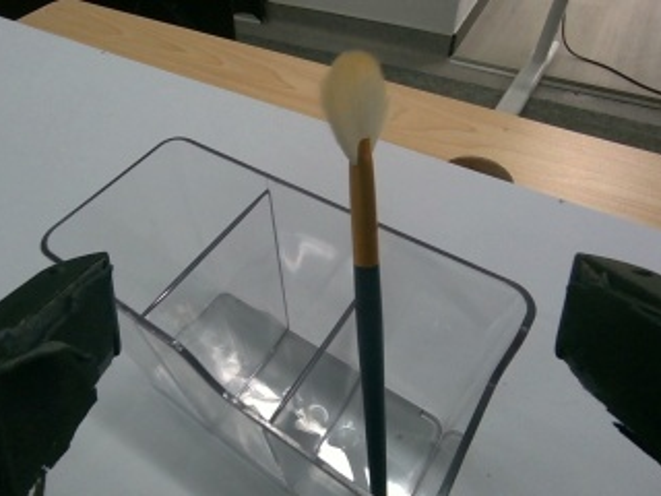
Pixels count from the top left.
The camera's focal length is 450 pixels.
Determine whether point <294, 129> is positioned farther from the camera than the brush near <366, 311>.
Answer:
Yes
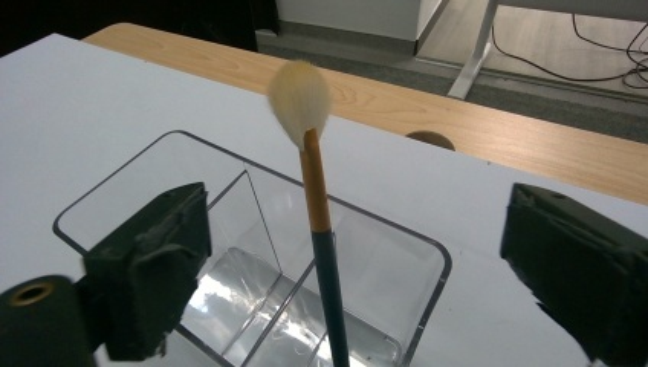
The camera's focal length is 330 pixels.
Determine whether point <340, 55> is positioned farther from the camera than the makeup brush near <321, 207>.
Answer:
Yes
